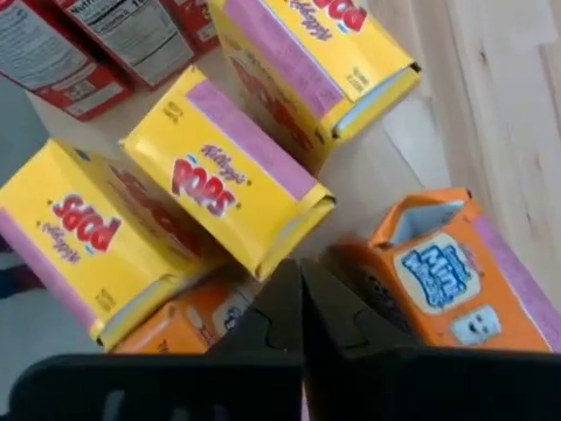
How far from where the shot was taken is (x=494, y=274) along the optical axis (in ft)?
0.394

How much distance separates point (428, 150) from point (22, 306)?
1.397 meters

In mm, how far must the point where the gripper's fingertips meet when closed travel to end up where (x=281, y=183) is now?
34

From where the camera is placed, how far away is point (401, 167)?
0.251 meters

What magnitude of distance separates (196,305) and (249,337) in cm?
9.5

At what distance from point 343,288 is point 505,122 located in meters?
0.387

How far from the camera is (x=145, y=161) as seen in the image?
0.132 meters

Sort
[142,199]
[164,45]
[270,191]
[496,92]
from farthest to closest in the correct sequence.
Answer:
[496,92] > [164,45] > [142,199] > [270,191]

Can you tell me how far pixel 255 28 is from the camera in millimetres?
133

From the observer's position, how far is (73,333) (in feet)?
4.008

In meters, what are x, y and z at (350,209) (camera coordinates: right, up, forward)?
(0.045, 0.000, 0.251)

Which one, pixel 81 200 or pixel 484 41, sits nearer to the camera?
pixel 81 200

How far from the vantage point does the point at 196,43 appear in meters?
0.241

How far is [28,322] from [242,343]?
1.498 meters

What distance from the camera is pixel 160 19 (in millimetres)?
196

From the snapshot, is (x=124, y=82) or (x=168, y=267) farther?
(x=124, y=82)

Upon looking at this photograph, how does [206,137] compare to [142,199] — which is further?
[142,199]

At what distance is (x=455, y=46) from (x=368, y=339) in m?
0.418

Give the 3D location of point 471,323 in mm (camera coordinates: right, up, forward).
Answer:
(59, -35, 121)

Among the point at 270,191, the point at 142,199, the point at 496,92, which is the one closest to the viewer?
the point at 270,191

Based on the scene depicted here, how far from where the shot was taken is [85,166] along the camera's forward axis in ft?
0.472

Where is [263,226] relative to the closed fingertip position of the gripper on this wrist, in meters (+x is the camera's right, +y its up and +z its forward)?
(-0.010, 0.014, 0.017)

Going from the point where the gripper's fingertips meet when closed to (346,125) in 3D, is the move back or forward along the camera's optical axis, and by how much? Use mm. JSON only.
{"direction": "forward", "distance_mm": 21}

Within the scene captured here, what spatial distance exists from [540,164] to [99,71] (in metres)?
0.403

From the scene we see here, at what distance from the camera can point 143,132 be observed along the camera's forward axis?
13.3 cm

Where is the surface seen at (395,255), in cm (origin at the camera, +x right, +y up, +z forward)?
(3.7, -1.5, 12.6)

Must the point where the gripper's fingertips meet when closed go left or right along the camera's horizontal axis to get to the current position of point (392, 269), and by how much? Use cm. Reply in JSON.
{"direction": "right", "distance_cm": 3.3}
